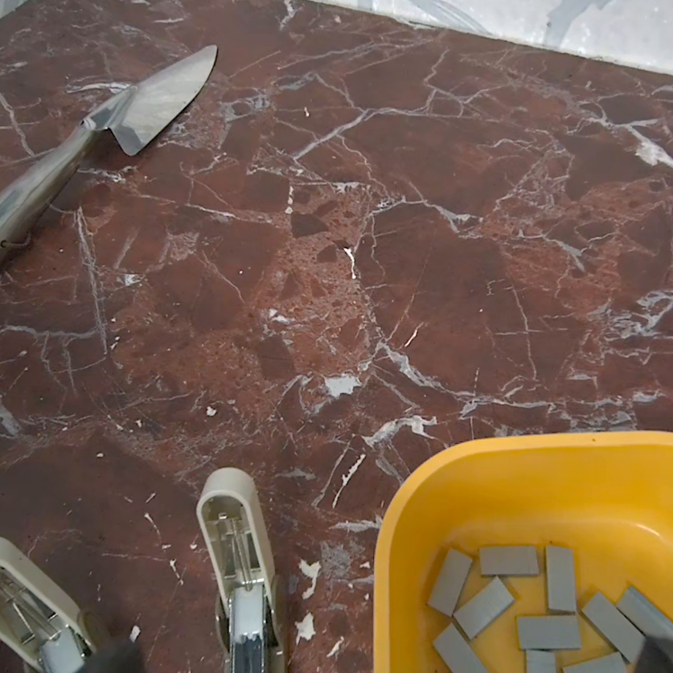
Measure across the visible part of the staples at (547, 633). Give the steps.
Physical span ≈ 2.7 cm
Opposite edges: (519, 634), (579, 632)
Apparent span = √((579 − 519)² + (634 − 632)²) = 60 px
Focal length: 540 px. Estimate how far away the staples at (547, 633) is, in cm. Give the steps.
Distance from the camera = focal length × physical span ÷ apparent span = 540 × 2.7 ÷ 60 = 24.3 cm
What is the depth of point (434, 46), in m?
0.509
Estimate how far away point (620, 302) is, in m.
0.346
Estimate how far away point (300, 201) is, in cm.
41.1
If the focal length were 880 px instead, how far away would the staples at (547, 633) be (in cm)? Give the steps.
Distance from the camera = focal length × physical span ÷ apparent span = 880 × 2.7 ÷ 60 = 39.6 cm
